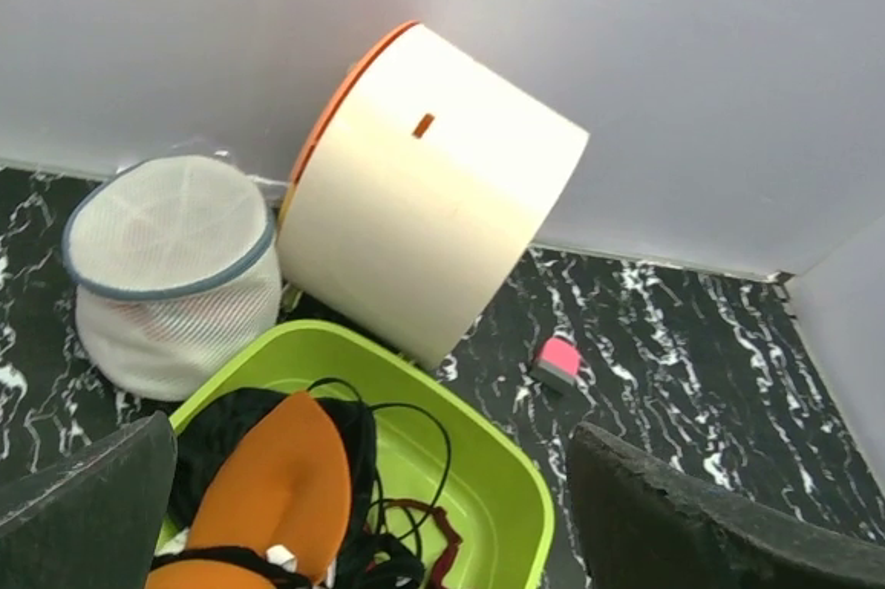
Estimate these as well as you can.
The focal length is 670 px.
- How far are the tips of the gripper jaws from the laundry bag near column 169, row 234?
[1] 39cm [2] 25cm
- 1
